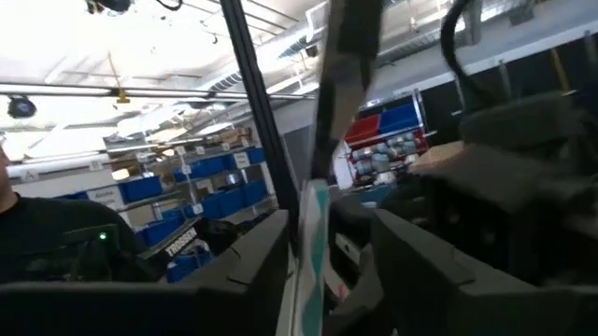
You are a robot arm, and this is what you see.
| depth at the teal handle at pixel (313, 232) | 0.4 feet |
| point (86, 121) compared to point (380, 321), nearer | Point (380, 321) |
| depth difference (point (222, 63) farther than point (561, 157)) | 13.1 feet |
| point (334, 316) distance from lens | 0.5 feet |
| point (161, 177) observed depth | 11.4 feet |
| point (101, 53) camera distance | 10.6 feet |
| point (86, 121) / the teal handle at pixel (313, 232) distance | 15.9 feet |
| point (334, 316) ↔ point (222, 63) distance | 14.6 feet |
